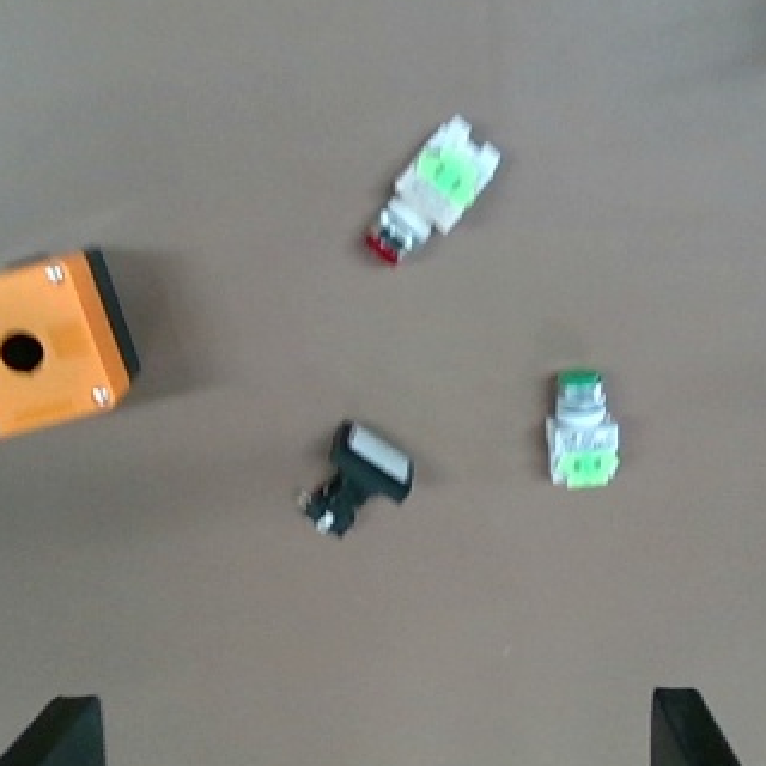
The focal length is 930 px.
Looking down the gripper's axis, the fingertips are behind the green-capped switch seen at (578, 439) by 37.1cm.
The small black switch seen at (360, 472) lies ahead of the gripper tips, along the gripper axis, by 35.6cm.
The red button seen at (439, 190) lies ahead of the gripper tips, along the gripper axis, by 33.7cm.
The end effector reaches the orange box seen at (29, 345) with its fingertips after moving 19.7cm to the left, 4.4cm up and 30.2cm forward.
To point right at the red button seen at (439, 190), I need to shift 0.8cm to the right and 12.4cm up.
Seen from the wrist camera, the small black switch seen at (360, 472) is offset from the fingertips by 3.7cm to the left.
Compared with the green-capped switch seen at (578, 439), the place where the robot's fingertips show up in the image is lower.
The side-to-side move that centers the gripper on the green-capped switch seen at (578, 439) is 8.7cm to the right.
